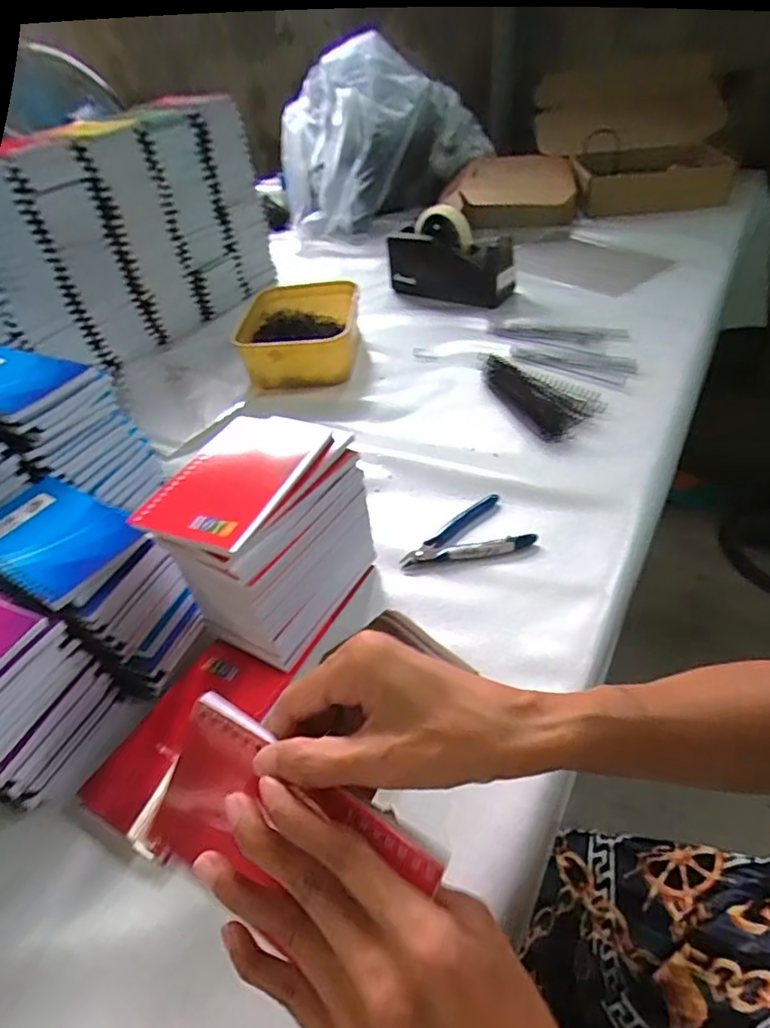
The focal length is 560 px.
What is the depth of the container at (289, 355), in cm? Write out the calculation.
Edge pixels: (234, 335), (359, 335)
True span ≈ 17.9 cm
Span in pixels = 359 - 234 = 125 px
Distance from the camera = focal length × true span / span in pixels = 560 × 17.9 / 125 = 80.2 cm
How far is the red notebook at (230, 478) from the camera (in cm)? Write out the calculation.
Edge pixels: (129, 519), (331, 430)
True span ≈ 15.3 cm
Span in pixels = √((331 - 129)² + (519 - 430)²) = 221 px
Distance from the camera = focal length × true span / span in pixels = 560 × 15.3 / 221 = 38.8 cm
